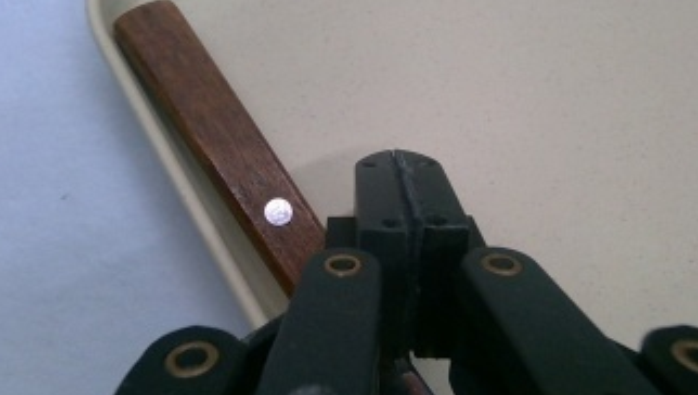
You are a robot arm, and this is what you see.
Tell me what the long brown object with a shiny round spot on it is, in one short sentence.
It looks like a wooden handle with a metal rivet in it.
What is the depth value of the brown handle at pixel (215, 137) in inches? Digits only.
4.0
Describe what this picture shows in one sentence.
A black gripper with closed jaws is over a cream-coloured tray, where a brown wooden piece lies along the rim, with a pale bluish surface outside the tray.
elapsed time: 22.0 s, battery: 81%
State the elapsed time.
22.0 s
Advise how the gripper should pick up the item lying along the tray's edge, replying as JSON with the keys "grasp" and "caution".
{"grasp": "Close the jaws across the narrow width of the wooden handle.", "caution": "Avoid knocking the tray's raised rim, and watch for a possible blade at the hidden end."}
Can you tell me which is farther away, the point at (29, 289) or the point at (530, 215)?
point at (530, 215)
